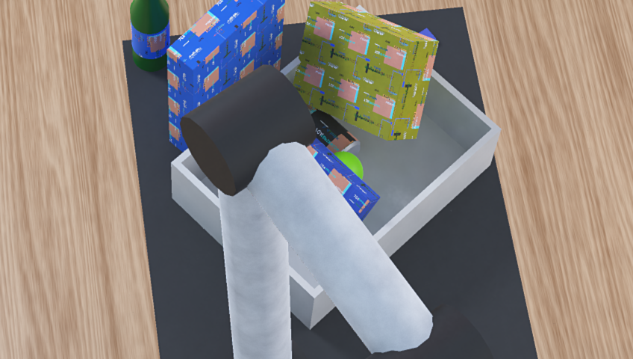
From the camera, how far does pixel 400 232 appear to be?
2785 millimetres

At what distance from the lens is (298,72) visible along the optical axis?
285.1cm

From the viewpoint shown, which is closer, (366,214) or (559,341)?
(366,214)

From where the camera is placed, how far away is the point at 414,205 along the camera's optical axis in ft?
9.017

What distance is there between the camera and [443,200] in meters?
2.850

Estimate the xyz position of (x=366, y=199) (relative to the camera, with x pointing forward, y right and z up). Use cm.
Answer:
(271.0, 7.3, -2.9)

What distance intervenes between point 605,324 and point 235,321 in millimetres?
1503

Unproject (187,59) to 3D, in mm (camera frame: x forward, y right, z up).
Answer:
(2649, -183, 170)

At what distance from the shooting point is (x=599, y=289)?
3787 millimetres

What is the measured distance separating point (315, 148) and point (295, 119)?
2.326 feet

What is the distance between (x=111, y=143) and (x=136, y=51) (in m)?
0.966

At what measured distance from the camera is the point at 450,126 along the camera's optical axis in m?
2.912

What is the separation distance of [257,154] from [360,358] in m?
0.806

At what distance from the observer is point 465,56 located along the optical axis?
3.007 metres

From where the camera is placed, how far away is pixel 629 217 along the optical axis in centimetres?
386.4

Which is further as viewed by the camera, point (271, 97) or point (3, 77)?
point (3, 77)

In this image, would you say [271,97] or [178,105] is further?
[178,105]
